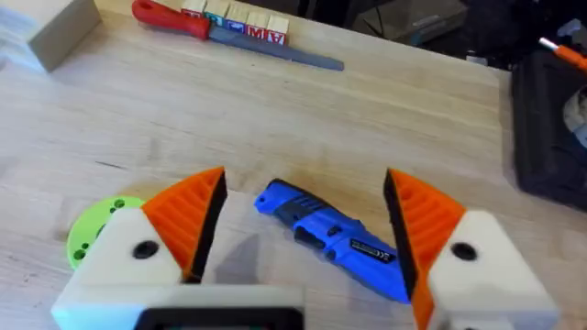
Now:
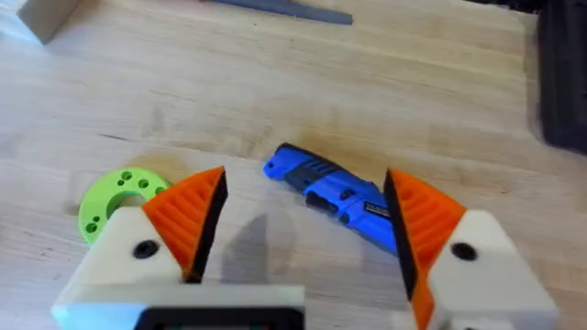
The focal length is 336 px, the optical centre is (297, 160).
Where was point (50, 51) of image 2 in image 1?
[55, 80]
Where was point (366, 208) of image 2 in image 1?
[352, 245]
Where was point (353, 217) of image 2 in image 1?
[339, 254]
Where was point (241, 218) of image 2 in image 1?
[230, 251]
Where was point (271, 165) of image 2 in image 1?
[262, 199]
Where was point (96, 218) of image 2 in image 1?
[85, 245]
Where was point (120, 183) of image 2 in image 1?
[112, 211]
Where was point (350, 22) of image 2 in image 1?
[342, 68]
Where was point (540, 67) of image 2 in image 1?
[514, 119]
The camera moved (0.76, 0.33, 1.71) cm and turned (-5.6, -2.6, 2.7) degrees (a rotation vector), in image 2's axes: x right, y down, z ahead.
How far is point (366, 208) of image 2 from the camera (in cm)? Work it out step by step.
Same point in image 1: (352, 245)
Lens distortion: small
With the camera's turn undone = (352, 245) rotated by (5.6, 2.6, -2.7) degrees = (370, 208)
Disparity in x = 370 - 366 = 4 px, too small to triangulate
Depth ≈ 34.1 cm
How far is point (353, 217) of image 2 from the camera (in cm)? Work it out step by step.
Same point in image 1: (339, 254)
Lens distortion: small
With the camera's turn undone = (339, 254) rotated by (5.6, 2.6, -2.7) degrees = (357, 218)
Disparity in x = 357 - 353 = 4 px, too small to triangulate
Depth ≈ 34.3 cm
